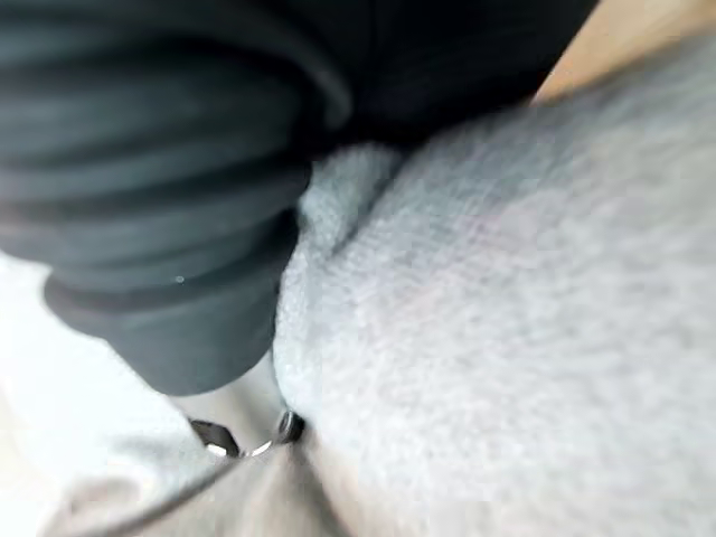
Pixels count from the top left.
Is it the cushion at (525, 337) or pixel (84, 286) that's closer to the camera?
the cushion at (525, 337)
depth of the cover at (503, 302)
No need to be exact.
6 centimeters
Based on this photo, what's the distance between the cushion at (525, 337) and pixel (41, 79)? No need to be exact.
8 centimeters
Report the point-to-point distance between pixel (112, 48) and the cover at (503, 302). No need to be exact.
7 centimeters
Which is at a greater distance from the camera, pixel (314, 167) or pixel (41, 79)?
pixel (314, 167)
